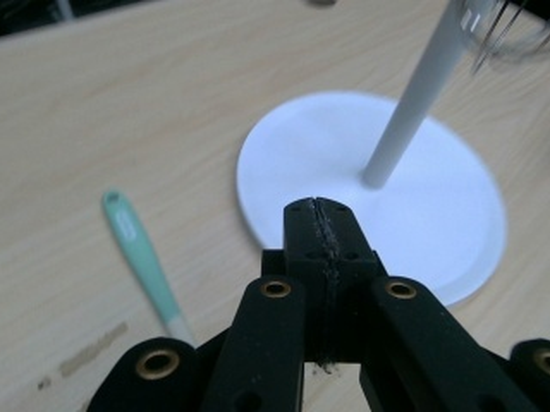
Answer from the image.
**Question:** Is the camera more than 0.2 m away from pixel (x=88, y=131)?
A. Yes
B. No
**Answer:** A

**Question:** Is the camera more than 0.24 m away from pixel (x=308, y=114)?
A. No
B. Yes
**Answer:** B

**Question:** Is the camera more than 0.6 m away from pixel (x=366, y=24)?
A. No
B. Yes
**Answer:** A

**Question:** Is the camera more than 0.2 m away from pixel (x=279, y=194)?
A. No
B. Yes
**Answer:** B

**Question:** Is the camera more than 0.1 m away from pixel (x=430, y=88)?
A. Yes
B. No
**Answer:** A

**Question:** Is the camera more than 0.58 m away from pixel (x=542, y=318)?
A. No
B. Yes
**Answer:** A

